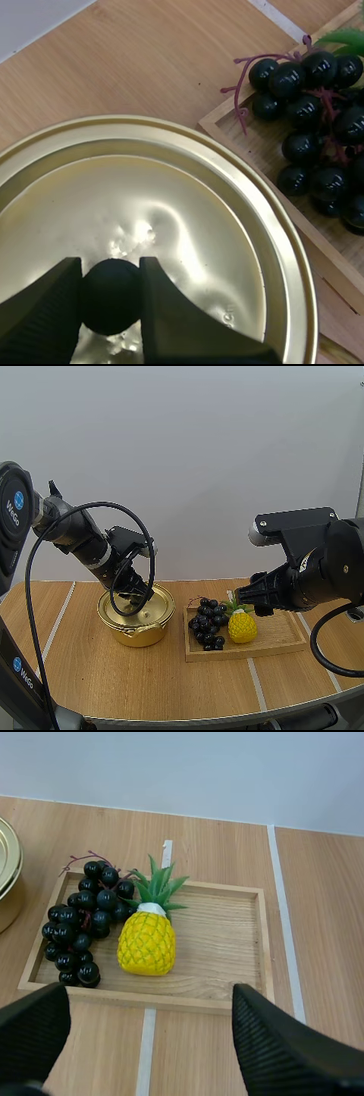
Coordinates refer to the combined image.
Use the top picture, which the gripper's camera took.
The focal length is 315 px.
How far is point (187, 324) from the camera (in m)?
0.07
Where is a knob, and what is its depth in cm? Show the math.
Pixel: (110, 294)
Edges: (110, 258), (110, 335)
Apparent size = 335 − 258 = 77 px
Physical size ≈ 2.8 cm
Distance from the camera = focal length × physical size / apparent size = 315 × 2.8 / 77 = 11.5 cm
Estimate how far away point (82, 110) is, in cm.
23.9
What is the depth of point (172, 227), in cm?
14.3
